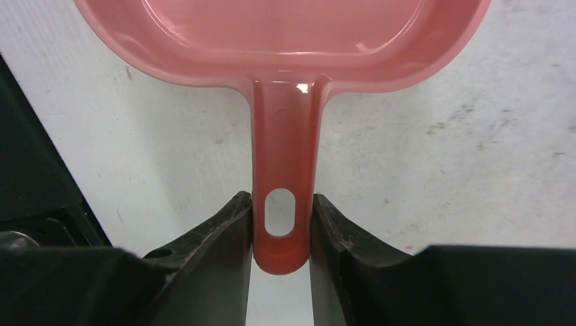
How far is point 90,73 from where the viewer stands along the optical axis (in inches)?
5.88

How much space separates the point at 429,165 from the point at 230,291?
6.07 inches

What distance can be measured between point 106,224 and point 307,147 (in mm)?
158

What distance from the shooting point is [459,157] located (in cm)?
19.2

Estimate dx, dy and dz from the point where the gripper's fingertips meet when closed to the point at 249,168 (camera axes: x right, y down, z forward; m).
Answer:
(-0.019, -0.014, 0.035)

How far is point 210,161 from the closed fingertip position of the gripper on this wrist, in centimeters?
5.6

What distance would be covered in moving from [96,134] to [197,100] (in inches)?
2.45

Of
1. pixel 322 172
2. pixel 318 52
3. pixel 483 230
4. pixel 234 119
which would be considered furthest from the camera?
pixel 483 230

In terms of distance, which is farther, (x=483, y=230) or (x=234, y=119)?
(x=483, y=230)

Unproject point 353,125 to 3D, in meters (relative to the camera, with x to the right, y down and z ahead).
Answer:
(0.040, -0.022, 0.175)

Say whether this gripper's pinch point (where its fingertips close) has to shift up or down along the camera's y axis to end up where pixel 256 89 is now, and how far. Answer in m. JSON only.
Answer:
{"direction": "up", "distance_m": 0.046}

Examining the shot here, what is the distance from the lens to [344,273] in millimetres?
67

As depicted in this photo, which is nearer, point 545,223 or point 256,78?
point 256,78

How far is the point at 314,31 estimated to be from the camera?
133 mm

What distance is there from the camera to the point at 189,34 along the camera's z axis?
0.131 m

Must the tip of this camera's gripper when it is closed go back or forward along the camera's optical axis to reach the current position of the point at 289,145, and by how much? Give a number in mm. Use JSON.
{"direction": "back", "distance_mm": 29}

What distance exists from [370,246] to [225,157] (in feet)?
0.390

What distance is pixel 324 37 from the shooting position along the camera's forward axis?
13.4cm

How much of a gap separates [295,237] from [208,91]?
8.9 centimetres

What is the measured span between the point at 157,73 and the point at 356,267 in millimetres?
99

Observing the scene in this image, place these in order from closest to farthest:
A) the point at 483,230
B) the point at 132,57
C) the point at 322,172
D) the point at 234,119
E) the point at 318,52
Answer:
the point at 132,57, the point at 318,52, the point at 234,119, the point at 322,172, the point at 483,230

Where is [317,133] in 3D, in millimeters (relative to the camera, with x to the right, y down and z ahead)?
(13, -12, 122)

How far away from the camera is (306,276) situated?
23.8cm

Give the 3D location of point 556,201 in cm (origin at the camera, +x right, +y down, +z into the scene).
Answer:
(20.2, 2.9, 21.8)

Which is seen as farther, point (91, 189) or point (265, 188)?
point (91, 189)

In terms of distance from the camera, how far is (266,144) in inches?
4.73

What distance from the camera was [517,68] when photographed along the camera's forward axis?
0.165m
